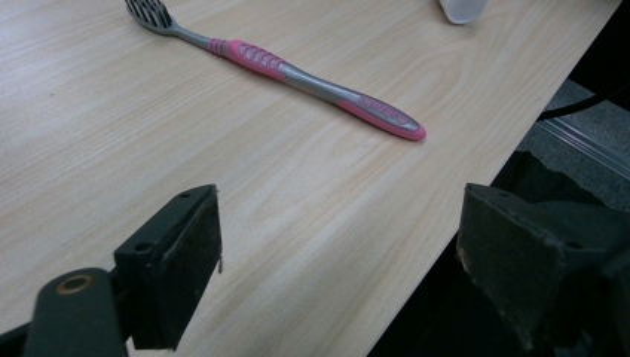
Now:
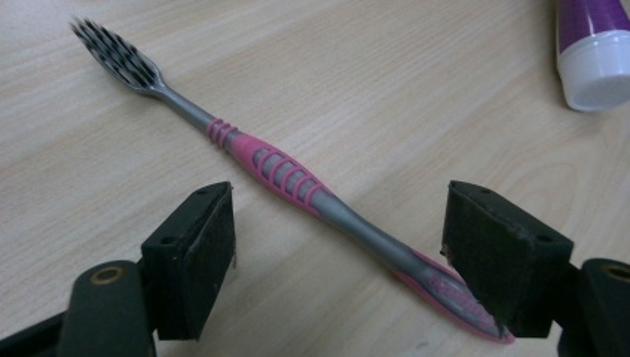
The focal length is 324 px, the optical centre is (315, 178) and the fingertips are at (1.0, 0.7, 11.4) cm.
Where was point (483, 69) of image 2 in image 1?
[389, 8]
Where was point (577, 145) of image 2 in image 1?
[460, 42]
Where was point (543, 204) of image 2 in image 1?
[440, 73]
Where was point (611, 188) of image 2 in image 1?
[488, 63]
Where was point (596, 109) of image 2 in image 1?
[469, 20]
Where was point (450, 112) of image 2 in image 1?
[369, 31]
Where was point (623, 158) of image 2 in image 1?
[494, 47]
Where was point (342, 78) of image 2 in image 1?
[293, 19]
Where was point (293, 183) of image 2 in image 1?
[265, 60]
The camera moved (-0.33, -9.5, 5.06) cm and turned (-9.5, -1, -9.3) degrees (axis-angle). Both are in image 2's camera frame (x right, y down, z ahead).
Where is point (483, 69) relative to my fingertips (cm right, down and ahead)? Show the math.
Match in image 1: (389, 8)
Lens distortion: small
Corrected for the turn = (389, 8) rotated by (9.5, 1, 9.3) degrees = (438, -52)
Parallax in y = -52 - 69 = -121 px
Pixels from centre = -52 - 178 = -230 px
Depth = (focal length * move down - pixels from centre * move ahead) / parallax = (324 * (-9.5) - (-230) * 5.06) / (-121) = (-3078 - (-1163.8)) / (-121) = -1914.2 / (-121) = 15.8 cm
Right of the camera ≈ 8.3 cm
Down from the camera ≈ -5.4 cm
Offset = (right, down, depth) - fingertips = (8.3, -5.4, 15.8) - (1.0, 0.7, 11.4) = (7.3, -6.1, 4.4) cm
Between the fingers? no
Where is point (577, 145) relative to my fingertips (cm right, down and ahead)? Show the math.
Match in image 1: (460, 42)
Lens distortion: small
Corrected for the turn = (460, 42) rotated by (9.5, 1, 9.3) degrees = (506, 1)
Parallax in y = 1 - 145 = -144 px
Pixels from centre = 1 - 178 = -177 px
Depth = (focal length * move down - pixels from centre * move ahead) / parallax = (324 * (-9.5) - (-177) * 5.06) / (-144) = (-3078 - (-895.62)) / (-144) = -2182.38 / (-144) = 15.2 cm
Right of the camera ≈ 12.5 cm
Down from the camera ≈ -1.6 cm
Offset = (right, down, depth) - fingertips = (12.5, -1.6, 15.2) - (1.0, 0.7, 11.4) = (11.5, -2.3, 3.8) cm
Between the fingers? no
